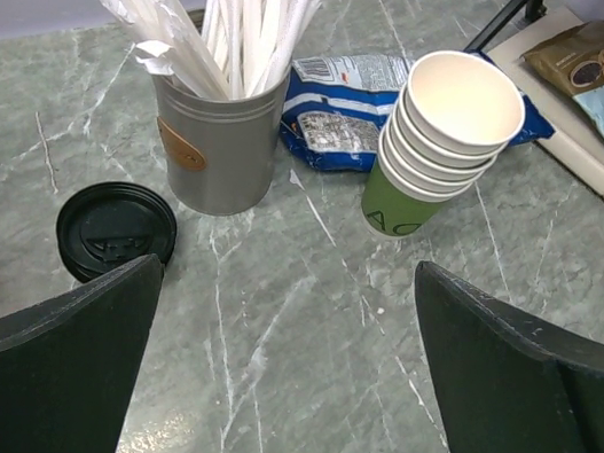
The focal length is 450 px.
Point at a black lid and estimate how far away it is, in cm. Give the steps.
Pixel: (112, 224)
Edges: (58, 240), (173, 215)
Size in pixels = √((173 − 58)² + (240 − 215)²) = 118 px
Physical size ≈ 9.2 cm
Distance = focal length × physical size ÷ size in pixels = 450 × 9.2 ÷ 118 = 35.1 cm
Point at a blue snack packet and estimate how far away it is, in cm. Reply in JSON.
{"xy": [342, 98], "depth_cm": 49.1}
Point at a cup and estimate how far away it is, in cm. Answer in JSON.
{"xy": [463, 104], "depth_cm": 34.7}
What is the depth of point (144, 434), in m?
0.34
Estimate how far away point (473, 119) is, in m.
0.34
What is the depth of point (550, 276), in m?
0.47
